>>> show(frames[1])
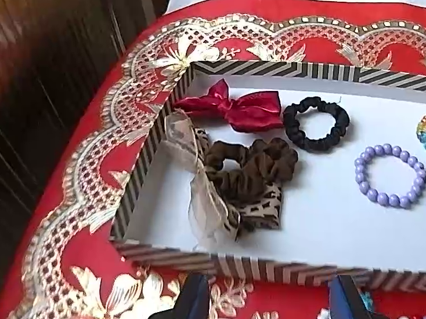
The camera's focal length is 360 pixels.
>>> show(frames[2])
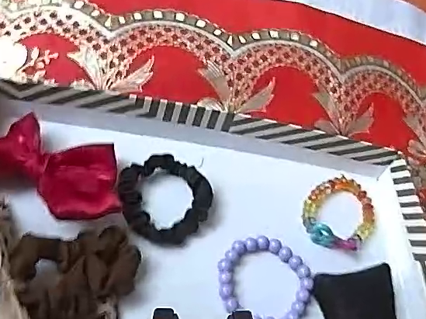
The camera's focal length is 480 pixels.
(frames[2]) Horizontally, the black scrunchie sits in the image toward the left.
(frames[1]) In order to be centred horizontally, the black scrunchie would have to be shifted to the left.
